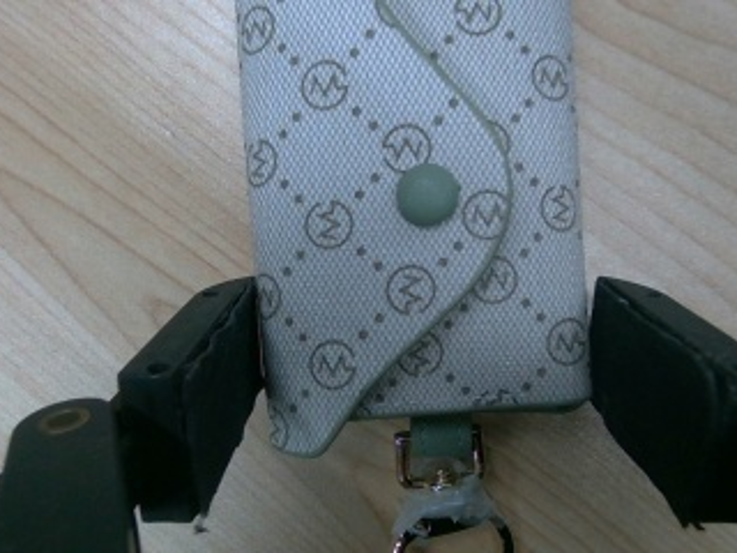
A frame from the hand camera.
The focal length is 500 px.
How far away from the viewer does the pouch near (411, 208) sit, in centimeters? 8.2 centimeters
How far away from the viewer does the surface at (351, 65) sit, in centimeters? 7.3 centimeters
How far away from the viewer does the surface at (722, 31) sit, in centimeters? 10.5 centimeters
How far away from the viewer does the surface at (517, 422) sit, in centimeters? 10.9 centimeters
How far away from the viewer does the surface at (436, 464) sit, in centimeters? 10.1 centimeters
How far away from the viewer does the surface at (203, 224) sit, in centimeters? 11.4 centimeters
